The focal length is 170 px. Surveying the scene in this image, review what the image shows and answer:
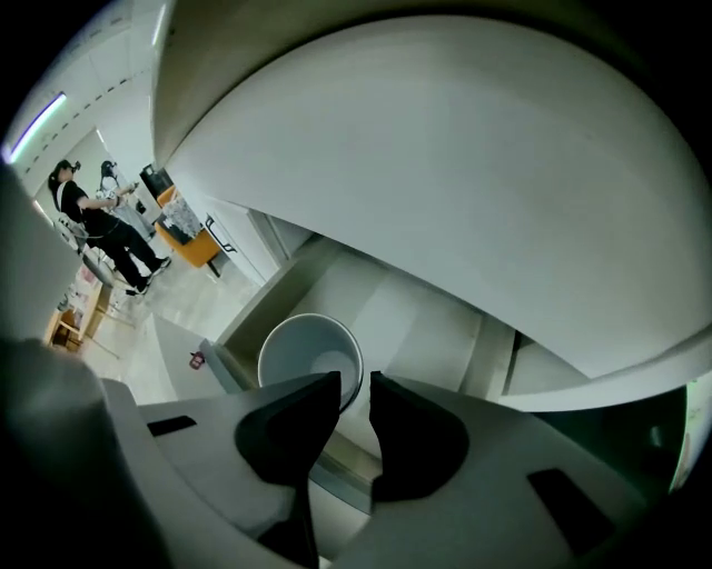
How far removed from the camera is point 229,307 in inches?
34.78

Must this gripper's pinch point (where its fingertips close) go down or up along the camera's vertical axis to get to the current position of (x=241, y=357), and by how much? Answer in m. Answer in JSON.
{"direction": "down", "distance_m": 0.025}

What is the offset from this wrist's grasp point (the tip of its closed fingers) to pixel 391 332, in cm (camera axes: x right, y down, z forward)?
(5.1, -0.1, 9.3)

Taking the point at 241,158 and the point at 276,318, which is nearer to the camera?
the point at 241,158

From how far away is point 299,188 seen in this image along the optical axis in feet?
0.259

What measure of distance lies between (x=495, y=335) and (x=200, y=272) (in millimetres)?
1634

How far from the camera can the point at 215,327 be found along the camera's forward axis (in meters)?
0.843

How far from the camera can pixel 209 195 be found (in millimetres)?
193

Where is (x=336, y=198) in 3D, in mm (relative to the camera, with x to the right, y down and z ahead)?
(-8, -42, 71)

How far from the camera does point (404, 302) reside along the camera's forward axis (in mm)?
214

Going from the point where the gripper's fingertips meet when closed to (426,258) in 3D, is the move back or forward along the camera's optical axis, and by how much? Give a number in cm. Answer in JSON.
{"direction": "back", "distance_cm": 4.0}

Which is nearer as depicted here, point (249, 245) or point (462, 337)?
point (462, 337)

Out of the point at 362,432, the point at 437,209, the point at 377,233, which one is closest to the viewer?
the point at 437,209

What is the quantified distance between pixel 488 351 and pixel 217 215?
458 mm

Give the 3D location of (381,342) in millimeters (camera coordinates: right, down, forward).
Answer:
(32, 63, 196)

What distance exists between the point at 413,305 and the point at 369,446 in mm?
176

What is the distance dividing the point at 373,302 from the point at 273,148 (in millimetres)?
190

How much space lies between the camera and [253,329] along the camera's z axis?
177 mm

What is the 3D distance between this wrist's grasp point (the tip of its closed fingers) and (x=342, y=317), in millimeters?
112

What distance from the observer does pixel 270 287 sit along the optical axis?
181 millimetres

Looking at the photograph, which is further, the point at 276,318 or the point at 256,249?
the point at 256,249

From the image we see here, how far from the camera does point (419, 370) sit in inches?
6.91

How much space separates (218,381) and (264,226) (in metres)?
0.162

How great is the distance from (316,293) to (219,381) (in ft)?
0.520

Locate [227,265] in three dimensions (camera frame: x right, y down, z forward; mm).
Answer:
(-911, -184, 1027)

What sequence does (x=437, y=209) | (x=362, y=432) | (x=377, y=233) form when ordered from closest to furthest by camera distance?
1. (x=437, y=209)
2. (x=377, y=233)
3. (x=362, y=432)

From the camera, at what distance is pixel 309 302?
0.231m
